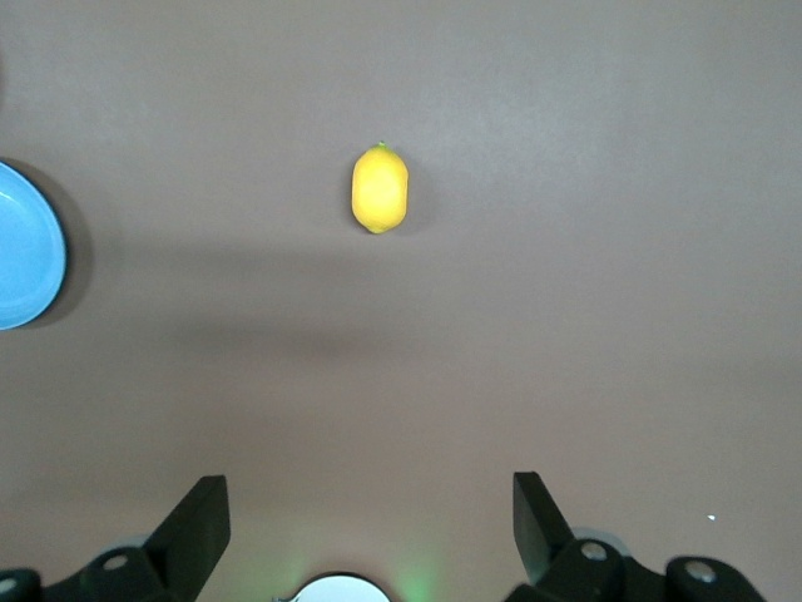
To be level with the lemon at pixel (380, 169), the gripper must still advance 0.325 metres.
